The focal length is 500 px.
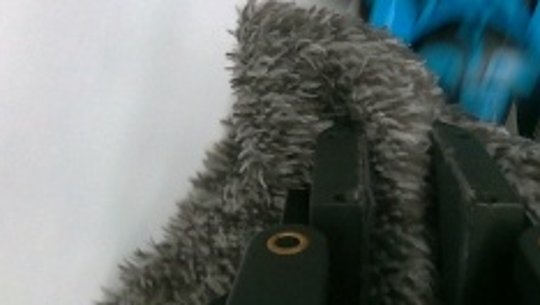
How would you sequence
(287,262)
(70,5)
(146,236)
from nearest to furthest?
(287,262) < (146,236) < (70,5)

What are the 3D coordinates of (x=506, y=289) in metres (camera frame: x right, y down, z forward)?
(0.035, 0.020, 0.070)

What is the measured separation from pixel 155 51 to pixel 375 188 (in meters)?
0.11

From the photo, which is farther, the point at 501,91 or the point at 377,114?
the point at 501,91

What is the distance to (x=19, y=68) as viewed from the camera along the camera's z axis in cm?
18.1

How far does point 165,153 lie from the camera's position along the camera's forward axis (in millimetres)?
165

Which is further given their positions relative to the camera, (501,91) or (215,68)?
(215,68)

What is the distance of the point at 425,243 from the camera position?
0.270ft

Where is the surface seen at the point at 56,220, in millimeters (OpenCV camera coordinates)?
(-65, 21, 167)

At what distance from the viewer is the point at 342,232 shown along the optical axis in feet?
0.24

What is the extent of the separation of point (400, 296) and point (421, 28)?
8.0 cm

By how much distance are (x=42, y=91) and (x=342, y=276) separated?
139 mm

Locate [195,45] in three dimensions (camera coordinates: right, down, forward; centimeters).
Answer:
(-2.4, -3.6, 17.2)

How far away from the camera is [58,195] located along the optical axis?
0.553 ft

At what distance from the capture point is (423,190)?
0.09m

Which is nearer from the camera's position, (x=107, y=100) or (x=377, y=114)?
(x=377, y=114)

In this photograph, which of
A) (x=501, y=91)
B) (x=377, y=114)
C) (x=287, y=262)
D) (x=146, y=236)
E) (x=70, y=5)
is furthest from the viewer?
(x=70, y=5)

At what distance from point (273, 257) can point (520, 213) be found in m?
0.04

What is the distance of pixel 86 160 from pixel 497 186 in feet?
0.44

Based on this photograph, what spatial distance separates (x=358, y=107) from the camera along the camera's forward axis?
0.308 feet

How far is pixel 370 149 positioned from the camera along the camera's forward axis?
0.297 feet

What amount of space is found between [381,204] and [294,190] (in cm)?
1.6

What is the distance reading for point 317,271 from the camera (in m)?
0.06
